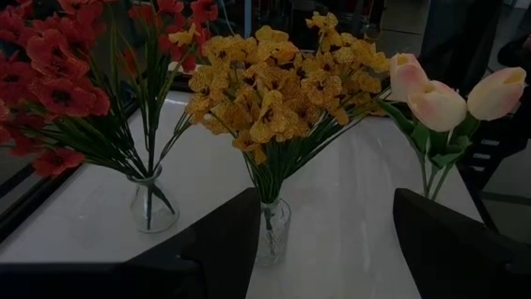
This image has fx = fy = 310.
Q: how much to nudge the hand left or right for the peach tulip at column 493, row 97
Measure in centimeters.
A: right: 13.2
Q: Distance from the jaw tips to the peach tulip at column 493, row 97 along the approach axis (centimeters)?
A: 12.9
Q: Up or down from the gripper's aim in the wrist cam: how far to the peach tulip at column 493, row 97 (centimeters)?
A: up: 1.6
